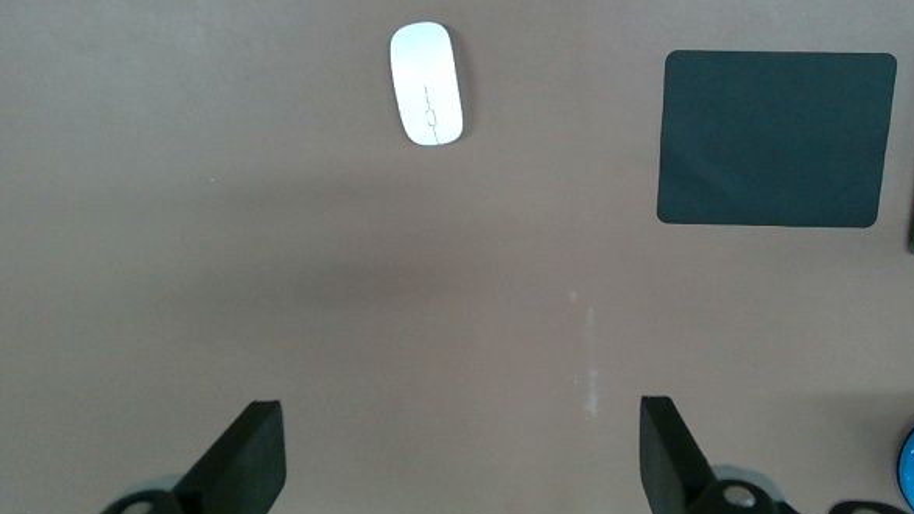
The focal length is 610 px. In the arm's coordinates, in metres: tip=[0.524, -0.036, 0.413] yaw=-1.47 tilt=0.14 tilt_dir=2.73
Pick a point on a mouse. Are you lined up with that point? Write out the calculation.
Mouse: at (424, 69)
Where the gripper would land: (522, 154)
Offset right in the picture: about -0.089 m
Offset up in the picture: about 0.082 m
Picture right, in the arm's axes = (cos(yaw), sin(yaw)) = (cos(-1.47), sin(-1.47)) = (0.101, -0.995)
Picture up, in the arm's axes = (-sin(yaw), cos(yaw)) = (0.995, 0.101)
Move = offset right * picture right + offset up * picture up = -0.089 * (0.101, -0.995) + 0.082 * (0.995, 0.101) = (0.073, 0.097) m
New position = tip + move = (0.524, -0.036) + (0.073, 0.097) = (0.597, 0.061) m
Distance to move = sqrt(0.073^2 + 0.097^2) = 0.121 m
Lined up (within 0.02 m)? 0.121 >= 0.02, so no
